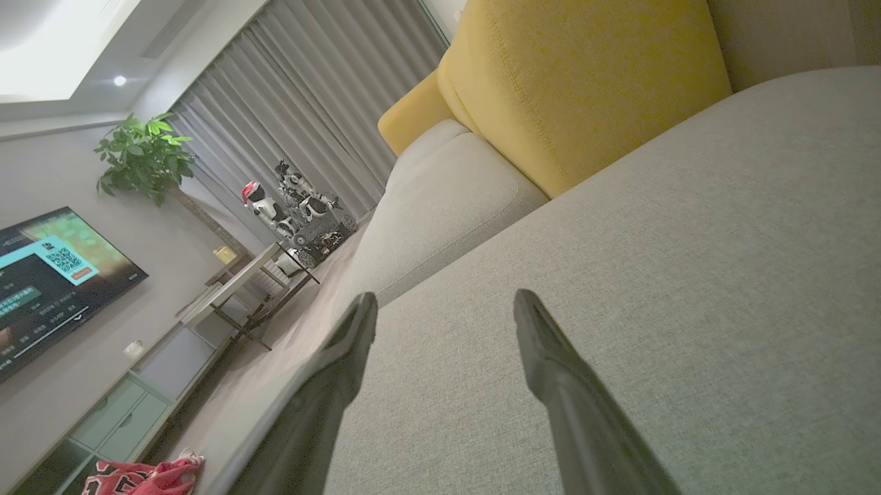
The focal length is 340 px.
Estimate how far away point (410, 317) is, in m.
0.43
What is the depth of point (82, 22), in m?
2.17
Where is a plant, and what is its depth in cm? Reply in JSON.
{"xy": [140, 150], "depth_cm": 279.6}
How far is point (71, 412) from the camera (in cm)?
185.2
